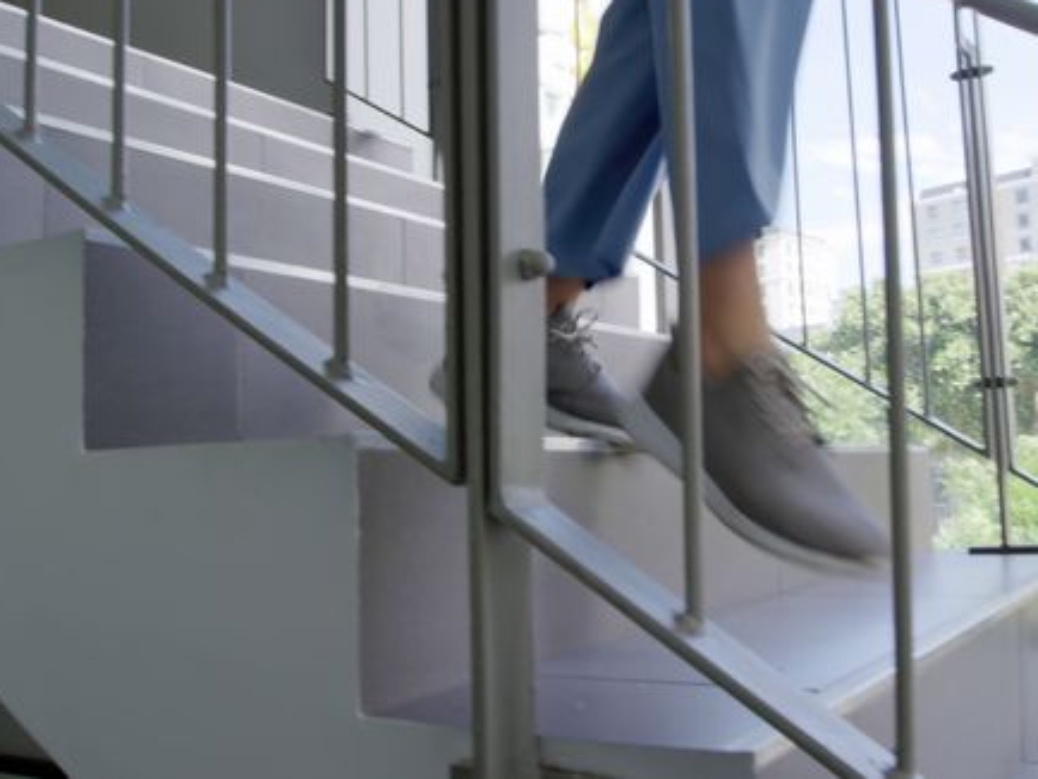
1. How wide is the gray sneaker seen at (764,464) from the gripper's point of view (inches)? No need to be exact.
Approx. 5in.
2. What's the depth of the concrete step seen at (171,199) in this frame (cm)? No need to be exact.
Approx. 214cm.
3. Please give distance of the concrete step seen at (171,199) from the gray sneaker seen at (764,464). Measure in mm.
Approx. 1012mm.
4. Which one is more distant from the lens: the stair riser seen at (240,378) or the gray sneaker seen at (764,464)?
The stair riser.
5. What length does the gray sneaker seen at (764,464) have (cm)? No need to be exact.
Approx. 26cm.
